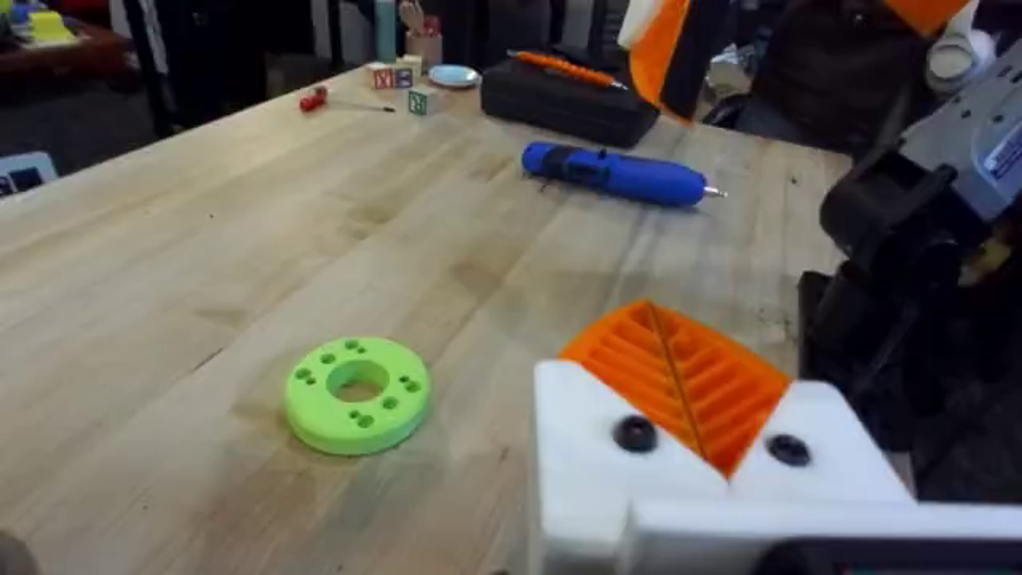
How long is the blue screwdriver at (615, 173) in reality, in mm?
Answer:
Maybe 235 millimetres.
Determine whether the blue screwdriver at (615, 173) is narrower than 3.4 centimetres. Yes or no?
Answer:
no
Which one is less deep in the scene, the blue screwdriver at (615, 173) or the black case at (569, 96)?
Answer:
That would be the blue screwdriver.
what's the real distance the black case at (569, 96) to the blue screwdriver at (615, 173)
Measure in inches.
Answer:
approx 7.4 inches
